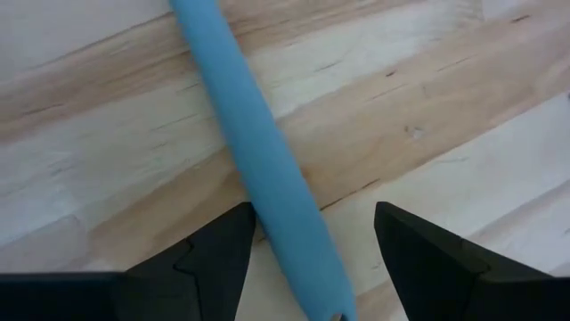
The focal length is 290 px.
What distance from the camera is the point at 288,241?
98 millimetres

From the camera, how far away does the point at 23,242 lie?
0.097 metres

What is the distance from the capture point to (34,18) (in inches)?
3.42

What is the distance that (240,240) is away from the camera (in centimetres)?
8.8

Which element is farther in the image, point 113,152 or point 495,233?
point 495,233

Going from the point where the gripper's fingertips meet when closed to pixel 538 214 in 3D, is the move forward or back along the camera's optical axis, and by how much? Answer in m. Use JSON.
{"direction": "forward", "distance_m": 0.020}

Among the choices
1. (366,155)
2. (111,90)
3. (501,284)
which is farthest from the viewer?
(366,155)

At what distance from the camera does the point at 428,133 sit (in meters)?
0.116

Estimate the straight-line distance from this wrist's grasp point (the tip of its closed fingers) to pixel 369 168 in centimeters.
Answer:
2.9

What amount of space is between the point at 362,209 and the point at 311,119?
43mm

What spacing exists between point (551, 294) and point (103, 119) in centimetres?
11.8

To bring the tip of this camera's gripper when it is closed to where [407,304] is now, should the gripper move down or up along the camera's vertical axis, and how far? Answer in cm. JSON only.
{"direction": "down", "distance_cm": 2.2}

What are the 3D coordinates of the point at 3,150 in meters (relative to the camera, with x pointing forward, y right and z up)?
(0.092, -0.091, 0.004)

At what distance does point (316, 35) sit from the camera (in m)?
0.105

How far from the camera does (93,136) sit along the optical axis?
95 millimetres

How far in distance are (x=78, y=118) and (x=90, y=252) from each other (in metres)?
0.047

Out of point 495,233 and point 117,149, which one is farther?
point 495,233

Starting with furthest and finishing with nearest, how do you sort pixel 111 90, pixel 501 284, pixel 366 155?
pixel 366 155 > pixel 111 90 > pixel 501 284

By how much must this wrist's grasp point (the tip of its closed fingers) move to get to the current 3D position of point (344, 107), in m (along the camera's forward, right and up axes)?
(0.001, 0.012, 0.040)

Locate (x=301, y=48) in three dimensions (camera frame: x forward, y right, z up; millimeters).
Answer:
(106, 5, 42)

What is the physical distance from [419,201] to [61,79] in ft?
0.452

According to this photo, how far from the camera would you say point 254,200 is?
0.100m

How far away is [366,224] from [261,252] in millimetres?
45

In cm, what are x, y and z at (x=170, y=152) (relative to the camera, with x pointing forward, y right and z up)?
(9.9, -4.0, 0.4)

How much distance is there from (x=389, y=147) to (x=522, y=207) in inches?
2.76

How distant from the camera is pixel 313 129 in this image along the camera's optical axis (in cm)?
11.1
